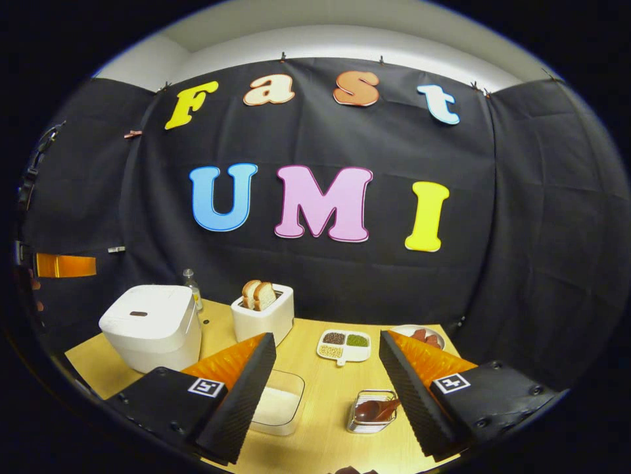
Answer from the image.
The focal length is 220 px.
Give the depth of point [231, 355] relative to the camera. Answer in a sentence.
Measured from the camera, point [231, 355] is 0.099 m away.
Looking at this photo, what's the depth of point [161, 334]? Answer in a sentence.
Seen from the camera, point [161, 334] lies at a depth of 0.321 m.
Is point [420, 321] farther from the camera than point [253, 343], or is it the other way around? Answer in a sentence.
Between point [420, 321] and point [253, 343], the object deeper in the scene is point [420, 321].
